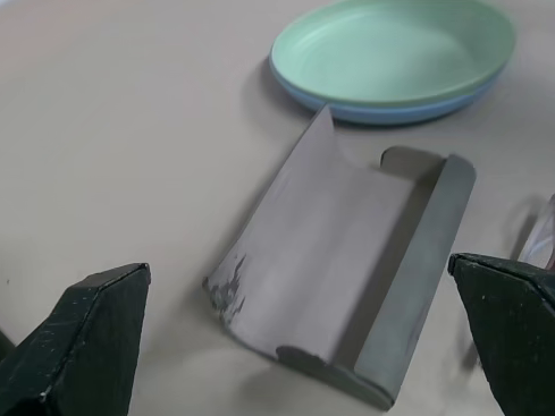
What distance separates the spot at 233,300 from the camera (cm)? 21.1
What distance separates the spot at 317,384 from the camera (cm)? 20.1
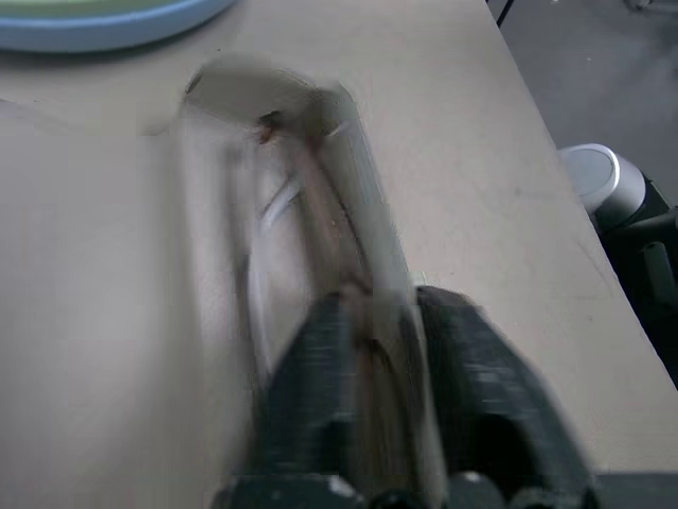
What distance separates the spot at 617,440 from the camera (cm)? 11.9
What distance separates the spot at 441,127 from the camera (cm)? 17.0
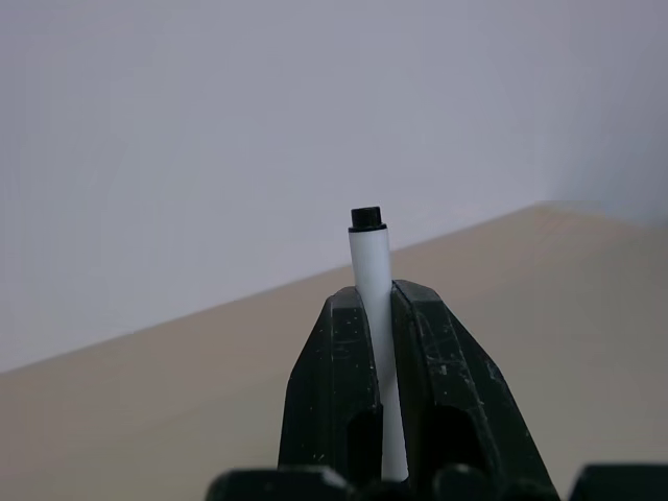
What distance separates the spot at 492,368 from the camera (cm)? 6.6
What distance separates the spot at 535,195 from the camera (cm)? 77.2
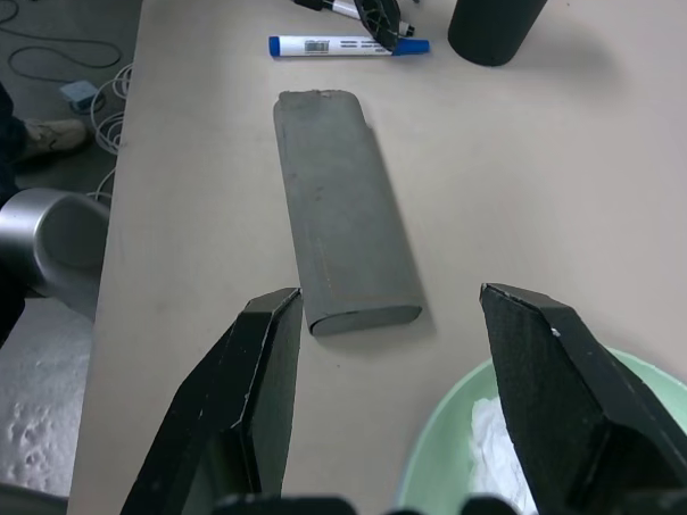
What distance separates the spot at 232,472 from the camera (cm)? 5.5
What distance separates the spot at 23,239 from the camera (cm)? 29.7
